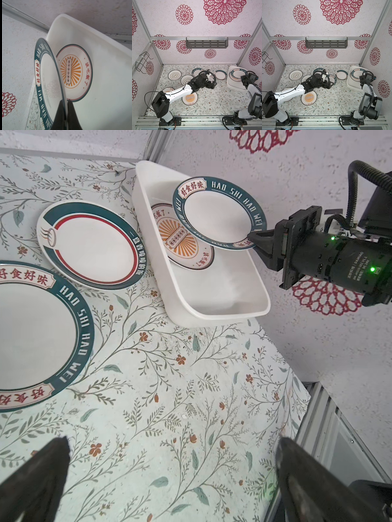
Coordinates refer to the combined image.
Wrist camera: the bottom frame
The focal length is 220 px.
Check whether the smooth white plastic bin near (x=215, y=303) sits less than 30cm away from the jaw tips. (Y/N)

N

